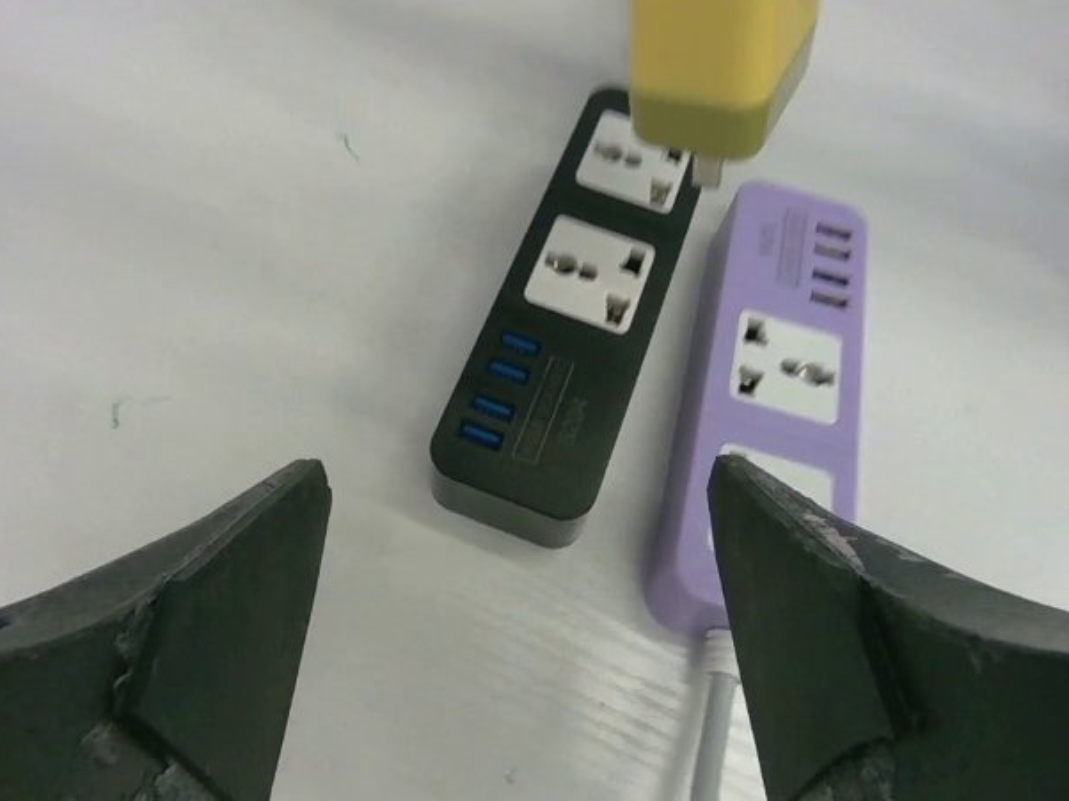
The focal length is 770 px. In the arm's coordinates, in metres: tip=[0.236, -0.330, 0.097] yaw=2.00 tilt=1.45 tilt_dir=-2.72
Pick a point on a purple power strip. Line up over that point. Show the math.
Purple power strip: at (769, 409)
Spot straight below the gripper: (499, 602)
Offset right in the picture ≈ 0.078 m
Offset up in the picture ≈ 0.051 m
Picture right, in the arm's axes = (cos(yaw), sin(yaw)) = (cos(2.00), sin(2.00)) = (-0.416, 0.909)
Picture up, in the arm's axes = (-sin(yaw), cos(yaw)) = (-0.909, -0.416)
Move = offset right × picture right + offset up × picture up = 0.078 × (-0.416, 0.909) + 0.051 × (-0.909, -0.416) = (-0.079, 0.050) m
Goal = tip + move = (0.236, -0.330) + (-0.079, 0.050) = (0.157, -0.280) m
Distance to move = √((-0.079)² + 0.050²) = 0.093 m
Lined up before moving (within 0.02 m)? 0.093 ≥ 0.02, so no
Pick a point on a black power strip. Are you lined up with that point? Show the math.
Black power strip: at (530, 423)
Spot straight below the gripper: (499, 602)
Offset right in the picture ≈ 0.007 m
Offset up in the picture ≈ 0.041 m
Picture right, in the arm's axes = (cos(yaw), sin(yaw)) = (cos(2.00), sin(2.00)) = (-0.416, 0.909)
Picture up, in the arm's axes = (-sin(yaw), cos(yaw)) = (-0.909, -0.416)
Move = offset right × picture right + offset up × picture up = 0.007 × (-0.416, 0.909) + 0.041 × (-0.909, -0.416) = (-0.040, -0.011) m
Goal = tip + move = (0.236, -0.330) + (-0.040, -0.011) = (0.196, -0.341) m
Distance to move = √((-0.040)² + (-0.011)²) = 0.041 m
Lined up (within 0.02 m)? 0.041 ≥ 0.02, so no
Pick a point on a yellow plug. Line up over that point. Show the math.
Yellow plug: at (723, 0)
Spot straight below the gripper: (499, 602)
Offset right in the picture ≈ 0.029 m
Offset up in the picture ≈ 0.053 m
Picture right, in the arm's axes = (cos(yaw), sin(yaw)) = (cos(2.00), sin(2.00)) = (-0.416, 0.909)
Picture up, in the arm's axes = (-sin(yaw), cos(yaw)) = (-0.909, -0.416)
Move = offset right × picture right + offset up × picture up = 0.029 × (-0.416, 0.909) + 0.053 × (-0.909, -0.416) = (-0.060, 0.004) m
Goal = tip + move = (0.236, -0.330) + (-0.060, 0.004) = (0.176, -0.326) m
Distance to move = √((-0.060)² + 0.004²) = 0.060 m
Lined up before moving (within 0.02 m)? 0.060 ≥ 0.02, so no
